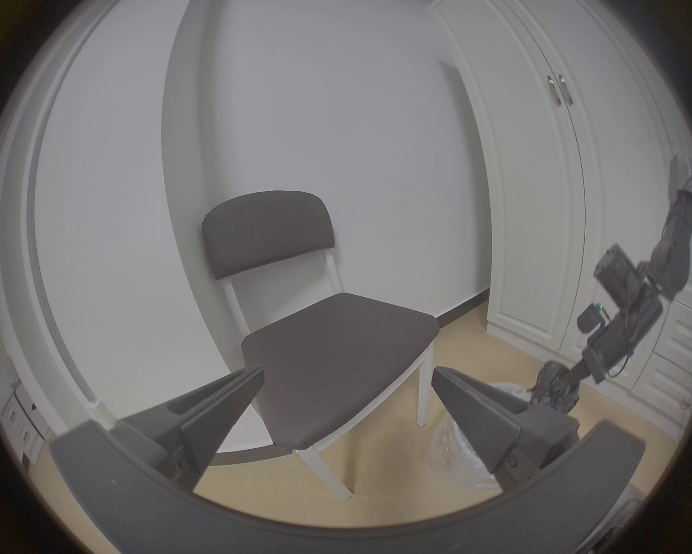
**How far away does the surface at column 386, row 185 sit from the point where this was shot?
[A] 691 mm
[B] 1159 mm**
A

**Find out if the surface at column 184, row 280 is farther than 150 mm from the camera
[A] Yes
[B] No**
A

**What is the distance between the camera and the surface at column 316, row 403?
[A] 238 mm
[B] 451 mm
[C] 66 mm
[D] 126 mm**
A

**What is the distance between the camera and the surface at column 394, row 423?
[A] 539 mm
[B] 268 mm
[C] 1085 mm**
A

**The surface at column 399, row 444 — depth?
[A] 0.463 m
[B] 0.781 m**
A

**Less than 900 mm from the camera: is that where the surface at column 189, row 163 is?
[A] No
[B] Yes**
B

